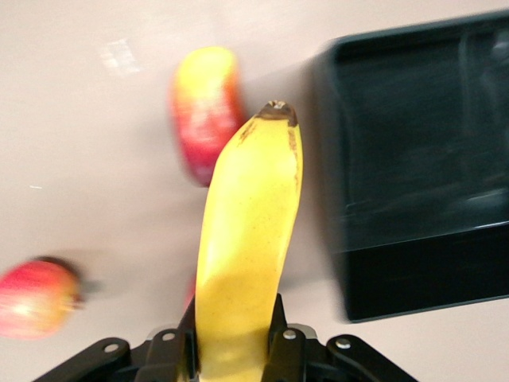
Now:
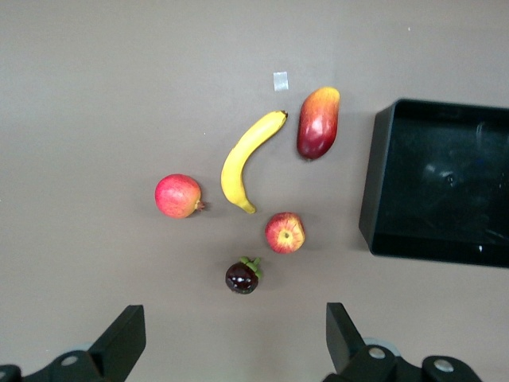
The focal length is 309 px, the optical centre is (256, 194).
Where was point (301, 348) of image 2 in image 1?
out of view
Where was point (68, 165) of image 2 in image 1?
out of view
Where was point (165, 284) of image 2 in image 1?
out of view
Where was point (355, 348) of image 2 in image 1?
on the gripper
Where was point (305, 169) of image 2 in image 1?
hidden
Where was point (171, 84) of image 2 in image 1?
out of view
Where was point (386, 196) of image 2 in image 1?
[359, 195]
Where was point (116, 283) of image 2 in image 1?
out of view
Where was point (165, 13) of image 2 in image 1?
out of view
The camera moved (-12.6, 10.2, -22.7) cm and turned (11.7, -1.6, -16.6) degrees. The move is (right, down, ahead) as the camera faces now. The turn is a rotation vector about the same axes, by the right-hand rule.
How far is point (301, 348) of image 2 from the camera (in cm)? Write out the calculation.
Same point in image 1: out of view, so can't triangulate
Depth by eye ~ 62.9 cm
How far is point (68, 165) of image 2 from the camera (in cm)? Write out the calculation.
Same point in image 1: out of view, so can't triangulate
Depth by eye ~ 57.7 cm
